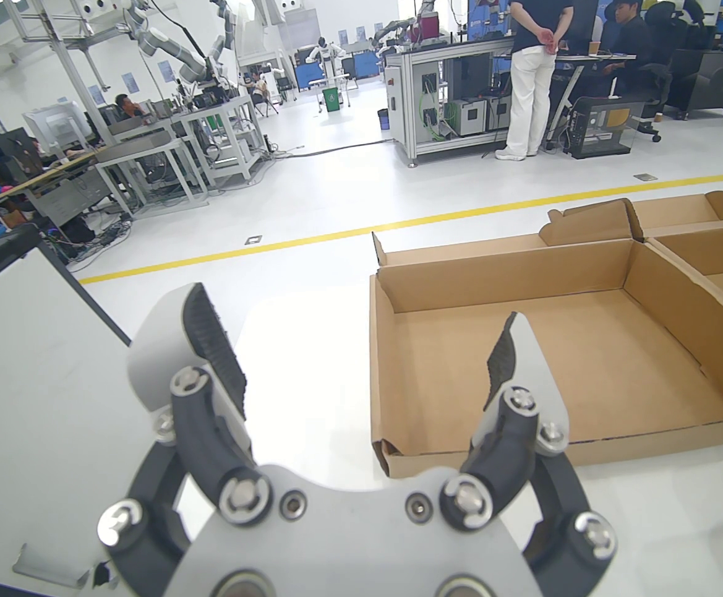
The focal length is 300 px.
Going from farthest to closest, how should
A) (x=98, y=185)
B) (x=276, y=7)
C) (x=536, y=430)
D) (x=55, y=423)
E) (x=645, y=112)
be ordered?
(x=276, y=7) > (x=98, y=185) > (x=645, y=112) > (x=55, y=423) > (x=536, y=430)

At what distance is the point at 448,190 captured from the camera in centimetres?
237.2

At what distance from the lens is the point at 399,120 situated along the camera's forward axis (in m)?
2.876

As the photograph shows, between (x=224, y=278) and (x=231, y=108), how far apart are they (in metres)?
2.183

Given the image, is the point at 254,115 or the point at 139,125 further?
the point at 254,115

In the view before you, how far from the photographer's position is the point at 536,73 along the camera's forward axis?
206.5 centimetres

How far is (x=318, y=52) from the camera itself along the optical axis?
5397 mm

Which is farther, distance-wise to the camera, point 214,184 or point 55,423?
point 214,184

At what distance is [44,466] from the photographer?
1.029 feet

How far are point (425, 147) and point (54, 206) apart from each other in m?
3.680

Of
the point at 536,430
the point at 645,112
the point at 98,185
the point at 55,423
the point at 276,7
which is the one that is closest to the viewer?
the point at 536,430

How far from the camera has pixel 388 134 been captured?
12.504ft

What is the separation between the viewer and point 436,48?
2.318m

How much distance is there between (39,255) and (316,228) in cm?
196.5

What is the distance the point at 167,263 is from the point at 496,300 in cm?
254.4

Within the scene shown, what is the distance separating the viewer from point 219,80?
10.196 feet

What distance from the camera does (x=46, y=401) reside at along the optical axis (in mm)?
338

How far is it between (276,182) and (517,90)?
7.757 feet

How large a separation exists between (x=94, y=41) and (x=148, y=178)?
4.958 ft

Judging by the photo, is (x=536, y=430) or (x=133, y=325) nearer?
(x=536, y=430)

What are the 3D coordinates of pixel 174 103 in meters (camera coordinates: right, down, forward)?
(-2.211, -2.315, 3.305)

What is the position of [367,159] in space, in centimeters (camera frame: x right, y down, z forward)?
(6.8, -152.5, 323.7)

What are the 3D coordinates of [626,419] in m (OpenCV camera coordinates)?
(0.231, 0.105, 0.247)
